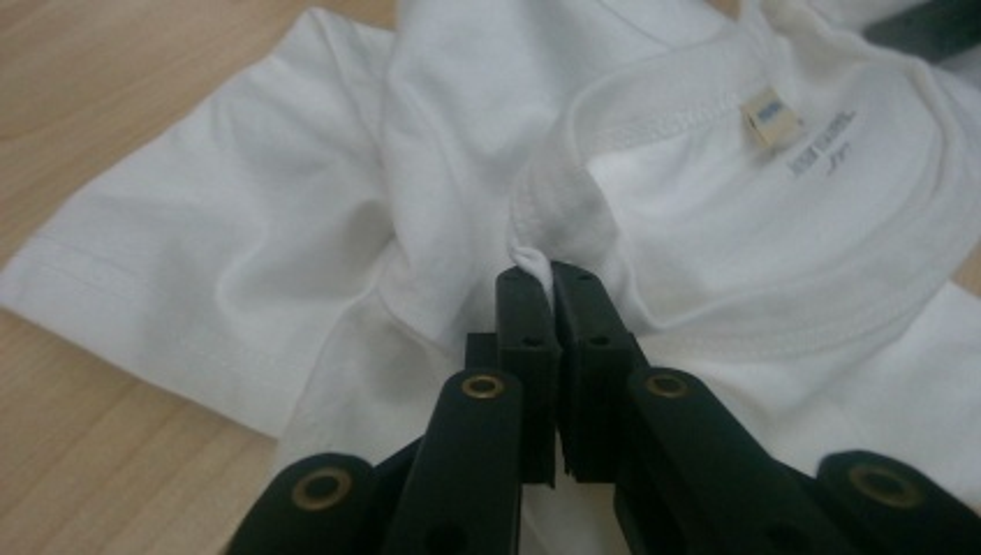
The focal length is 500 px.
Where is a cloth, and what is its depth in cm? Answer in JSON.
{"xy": [271, 262], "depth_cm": 11.9}
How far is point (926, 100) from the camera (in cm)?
17.3
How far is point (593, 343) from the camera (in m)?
0.081
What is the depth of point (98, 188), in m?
0.129
